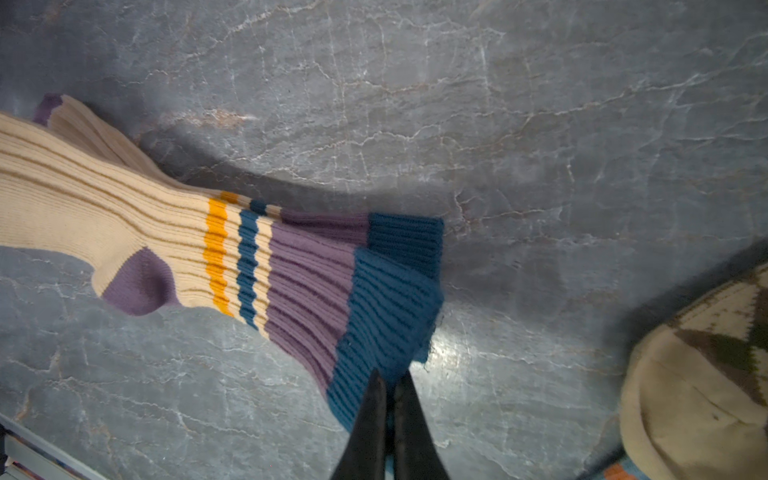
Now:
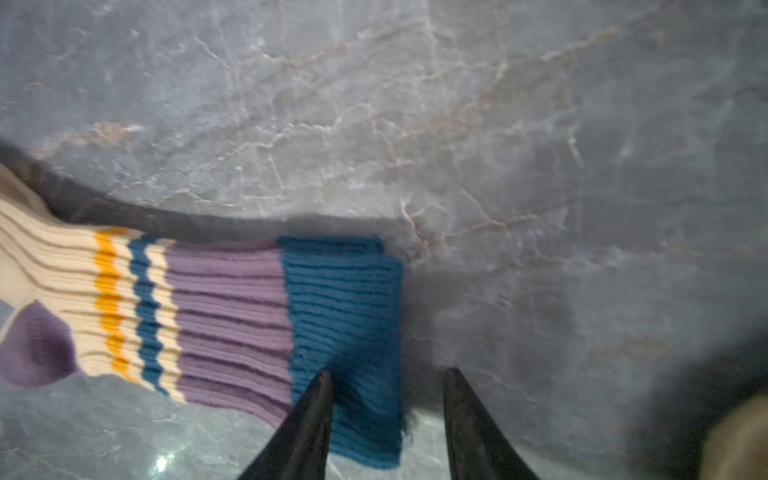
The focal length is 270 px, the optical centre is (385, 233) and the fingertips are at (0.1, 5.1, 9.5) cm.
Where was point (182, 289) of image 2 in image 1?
[279, 256]
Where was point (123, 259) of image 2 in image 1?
[233, 223]
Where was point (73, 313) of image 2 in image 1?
[179, 258]
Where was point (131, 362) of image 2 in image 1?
[231, 301]
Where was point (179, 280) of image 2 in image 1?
[279, 248]
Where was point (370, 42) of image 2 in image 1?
[445, 86]
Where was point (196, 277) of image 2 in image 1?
[293, 249]
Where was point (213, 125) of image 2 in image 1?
[317, 124]
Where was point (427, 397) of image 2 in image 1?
[458, 330]
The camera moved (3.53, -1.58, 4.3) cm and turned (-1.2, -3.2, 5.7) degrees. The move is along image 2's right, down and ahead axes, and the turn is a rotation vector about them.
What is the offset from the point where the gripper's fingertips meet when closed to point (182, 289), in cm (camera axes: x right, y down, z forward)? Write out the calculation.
Match in image 1: (279, 256)
Lens distortion: small
With the camera's turn undone = (279, 256) rotated by (1.2, 3.2, -5.7) degrees = (299, 259)
Disparity in x = 299 − 182 = 117 px
Pixels from centre = 299 − 385 = -86 px
Depth = (focal length × move right − pixels from centre × move ahead) ÷ disparity = (270 × 3.53 − (-86) × 4.3) ÷ 117 = (953.1 − (-369.8)) ÷ 117 = 1322.9 ÷ 117 = 11.3 cm
Right of the camera ≈ -8.6 cm
Down from the camera ≈ 2.2 cm
Offset = (right, down, depth) − fingertips = (-8.6, 2.2, 11.3) − (0.1, 5.1, 9.5) = (-8.7, -2.9, 1.8) cm
Would the fingertips close on that exact spot? no
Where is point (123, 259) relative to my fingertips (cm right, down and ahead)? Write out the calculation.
Match in image 1: (233, 223)
Lens distortion: small
With the camera's turn undone = (233, 223) rotated by (1.2, 3.2, -5.7) degrees = (252, 232)
Disparity in x = 252 − 123 = 129 px
Pixels from centre = 252 − 385 = -133 px
Depth = (focal length × move right − pixels from centre × move ahead) ÷ disparity = (270 × 3.53 − (-133) × 4.3) ÷ 129 = (953.1 − (-571.9)) ÷ 129 = 1525 ÷ 129 = 11.8 cm
Right of the camera = (x − centre x) × depth ÷ focal length = (123 − 385) × 11.8 ÷ 270 = -11.5 cm
Down from the camera = (y − centre y) × depth ÷ focal length = (259 − 233) × 11.8 ÷ 270 = 1.1 cm
Offset = (right, down, depth) − fingertips = (-11.5, 1.1, 11.8) − (0.1, 5.1, 9.5) = (-11.6, -4.0, 2.3) cm
Would the fingertips close on that exact spot? no
